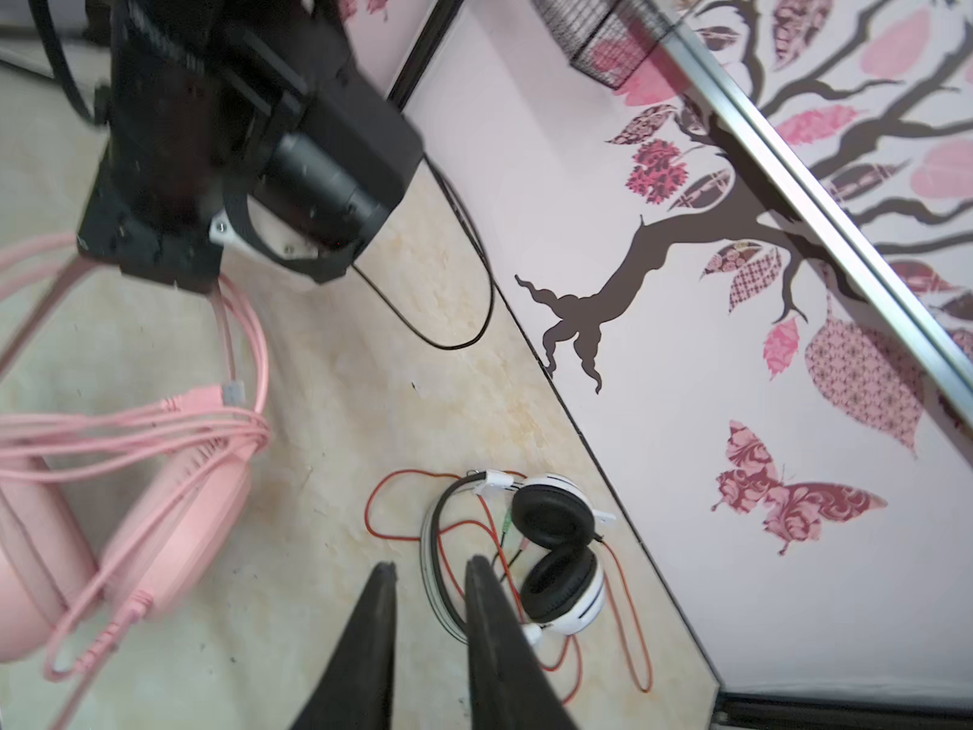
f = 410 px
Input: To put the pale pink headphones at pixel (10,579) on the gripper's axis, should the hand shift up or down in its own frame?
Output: down
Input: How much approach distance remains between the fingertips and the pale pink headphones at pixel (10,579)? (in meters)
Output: 0.057 meters
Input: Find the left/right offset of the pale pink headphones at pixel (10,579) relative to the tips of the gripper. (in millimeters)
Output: left by 182 millimeters
